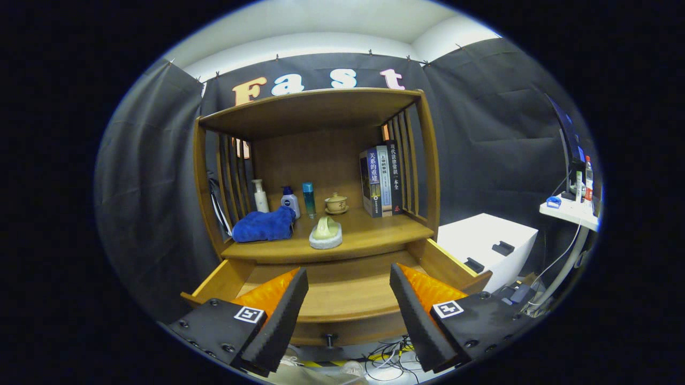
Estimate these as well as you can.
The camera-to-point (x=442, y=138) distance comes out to 1048 mm.
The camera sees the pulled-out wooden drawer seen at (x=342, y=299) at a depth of 330 mm.
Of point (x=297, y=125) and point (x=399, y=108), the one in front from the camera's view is point (x=399, y=108).
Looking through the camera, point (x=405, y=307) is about 85 mm away.
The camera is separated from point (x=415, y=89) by 1010 mm.
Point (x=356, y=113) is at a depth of 459 mm.
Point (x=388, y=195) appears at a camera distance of 541 mm.
